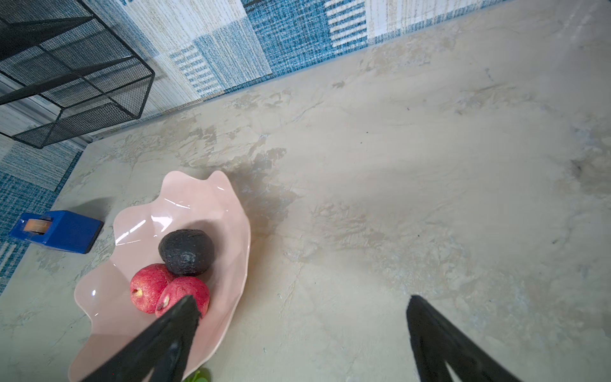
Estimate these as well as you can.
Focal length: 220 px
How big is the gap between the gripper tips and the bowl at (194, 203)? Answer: approximately 29.3 centimeters
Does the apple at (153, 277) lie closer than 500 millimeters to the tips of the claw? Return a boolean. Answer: true
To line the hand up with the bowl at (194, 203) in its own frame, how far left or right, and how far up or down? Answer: left: 16.4 centimeters, down: 8.2 centimeters
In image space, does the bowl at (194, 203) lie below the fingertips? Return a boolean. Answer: false
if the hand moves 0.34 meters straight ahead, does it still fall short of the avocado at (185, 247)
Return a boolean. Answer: false
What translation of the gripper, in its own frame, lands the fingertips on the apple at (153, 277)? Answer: left: 18.1 centimeters, down: 12.4 centimeters, forward: 13.1 centimeters
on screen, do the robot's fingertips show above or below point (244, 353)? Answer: above
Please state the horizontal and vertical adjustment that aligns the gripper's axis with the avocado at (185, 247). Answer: left: 14.2 centimeters, down: 9.4 centimeters
